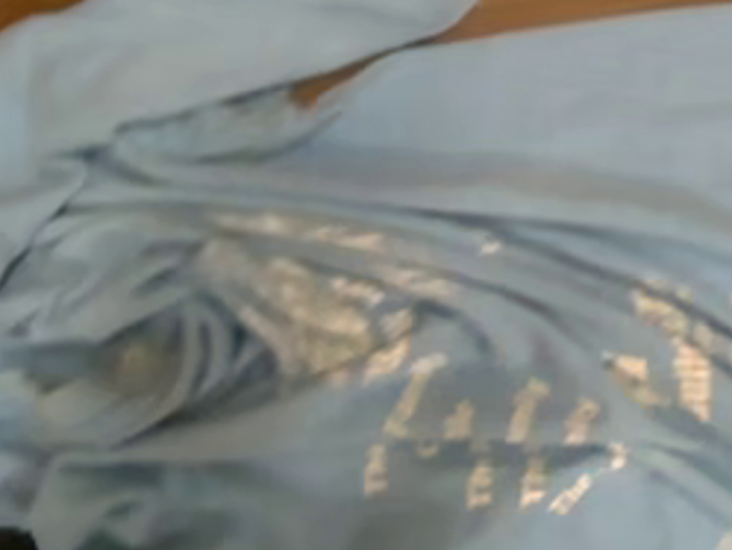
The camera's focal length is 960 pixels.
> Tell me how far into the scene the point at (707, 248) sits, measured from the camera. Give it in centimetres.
36.4
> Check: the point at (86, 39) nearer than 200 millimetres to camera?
no
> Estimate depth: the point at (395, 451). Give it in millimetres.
365
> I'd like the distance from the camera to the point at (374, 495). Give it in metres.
0.365
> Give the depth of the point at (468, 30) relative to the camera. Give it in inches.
14.8
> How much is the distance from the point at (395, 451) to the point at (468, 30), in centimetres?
16.6
